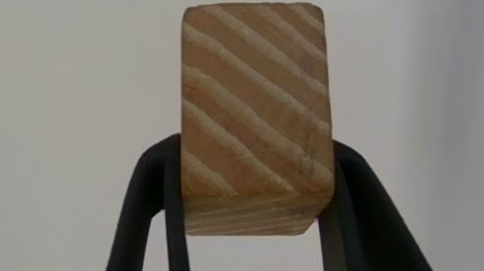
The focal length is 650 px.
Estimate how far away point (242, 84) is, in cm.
11.1
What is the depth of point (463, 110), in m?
0.282
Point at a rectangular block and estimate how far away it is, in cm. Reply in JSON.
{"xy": [255, 108], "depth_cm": 10.9}
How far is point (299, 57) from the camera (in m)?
0.112
